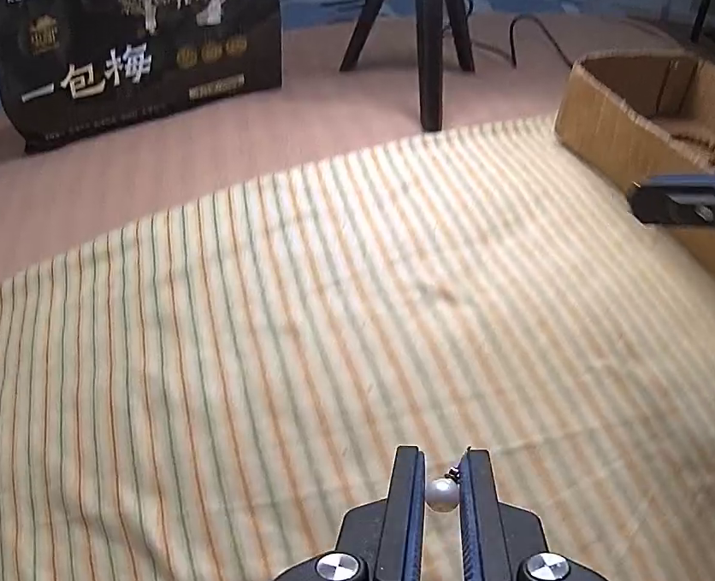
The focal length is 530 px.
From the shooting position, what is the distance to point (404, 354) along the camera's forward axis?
23.4 cm

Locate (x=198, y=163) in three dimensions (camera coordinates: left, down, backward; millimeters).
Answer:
(111, -88, -348)

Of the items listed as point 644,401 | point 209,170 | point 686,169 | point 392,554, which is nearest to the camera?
point 392,554

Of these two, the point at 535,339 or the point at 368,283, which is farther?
the point at 368,283

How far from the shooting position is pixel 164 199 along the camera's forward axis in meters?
0.32

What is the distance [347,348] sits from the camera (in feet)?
0.78

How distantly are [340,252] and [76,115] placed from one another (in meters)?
0.27

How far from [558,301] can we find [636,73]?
0.23 meters

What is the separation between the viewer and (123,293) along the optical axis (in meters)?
0.26

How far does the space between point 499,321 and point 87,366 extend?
202 millimetres

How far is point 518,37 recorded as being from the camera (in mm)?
516

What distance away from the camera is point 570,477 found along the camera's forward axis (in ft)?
0.62

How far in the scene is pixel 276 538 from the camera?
17.9cm

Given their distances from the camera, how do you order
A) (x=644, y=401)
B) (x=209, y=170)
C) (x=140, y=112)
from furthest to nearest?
(x=140, y=112)
(x=209, y=170)
(x=644, y=401)

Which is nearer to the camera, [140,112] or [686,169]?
[686,169]

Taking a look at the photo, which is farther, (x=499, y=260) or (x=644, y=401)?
(x=499, y=260)

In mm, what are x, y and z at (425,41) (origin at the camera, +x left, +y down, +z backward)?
(-44, -183, -355)

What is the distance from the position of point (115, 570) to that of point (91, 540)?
0.66 inches

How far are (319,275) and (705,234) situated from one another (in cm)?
22.0

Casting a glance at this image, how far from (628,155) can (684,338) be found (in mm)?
124

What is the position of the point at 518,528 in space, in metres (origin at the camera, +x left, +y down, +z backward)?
(-0.029, 0.044, -0.086)

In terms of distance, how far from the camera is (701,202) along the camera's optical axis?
0.16 metres

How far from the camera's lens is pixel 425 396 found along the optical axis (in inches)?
8.62
